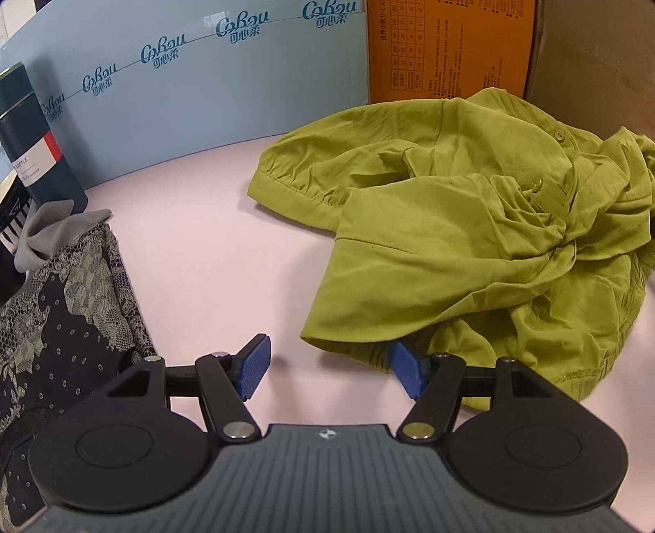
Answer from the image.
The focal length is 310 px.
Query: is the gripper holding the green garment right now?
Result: No, it's not gripped.
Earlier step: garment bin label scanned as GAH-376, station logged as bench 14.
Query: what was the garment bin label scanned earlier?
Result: The garment bin label was scanned as GAH-376.
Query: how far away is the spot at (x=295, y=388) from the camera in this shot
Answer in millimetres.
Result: 165 mm
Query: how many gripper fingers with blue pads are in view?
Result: Two.
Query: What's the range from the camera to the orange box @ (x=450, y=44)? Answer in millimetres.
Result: 264 mm
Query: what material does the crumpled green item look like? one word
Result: Fabric
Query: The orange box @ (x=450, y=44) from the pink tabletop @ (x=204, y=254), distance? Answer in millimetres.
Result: 349 mm
